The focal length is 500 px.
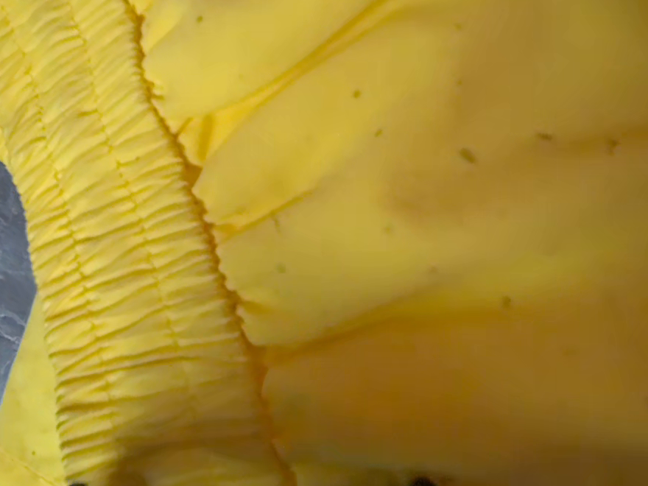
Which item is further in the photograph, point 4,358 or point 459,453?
point 4,358

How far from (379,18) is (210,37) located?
3.4 centimetres

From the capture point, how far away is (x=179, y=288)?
103mm

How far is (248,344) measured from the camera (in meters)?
0.10

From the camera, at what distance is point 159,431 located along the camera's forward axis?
9.9 cm

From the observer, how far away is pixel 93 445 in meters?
0.10

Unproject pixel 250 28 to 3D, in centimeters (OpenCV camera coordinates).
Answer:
(-1.5, -4.1, 9.9)

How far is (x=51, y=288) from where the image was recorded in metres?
0.10

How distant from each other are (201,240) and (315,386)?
0.04 m

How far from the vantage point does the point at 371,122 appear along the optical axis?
97mm

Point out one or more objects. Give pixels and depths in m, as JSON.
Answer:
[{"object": "waistband", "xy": [127, 231], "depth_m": 0.104}]

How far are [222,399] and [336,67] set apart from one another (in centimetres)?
6.7

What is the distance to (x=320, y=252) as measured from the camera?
0.10 m

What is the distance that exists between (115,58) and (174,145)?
25 millimetres

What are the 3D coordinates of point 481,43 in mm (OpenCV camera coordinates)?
(28, -34, 95)

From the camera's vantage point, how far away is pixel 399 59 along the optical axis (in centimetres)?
9.6

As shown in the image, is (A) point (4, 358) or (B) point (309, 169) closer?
(B) point (309, 169)
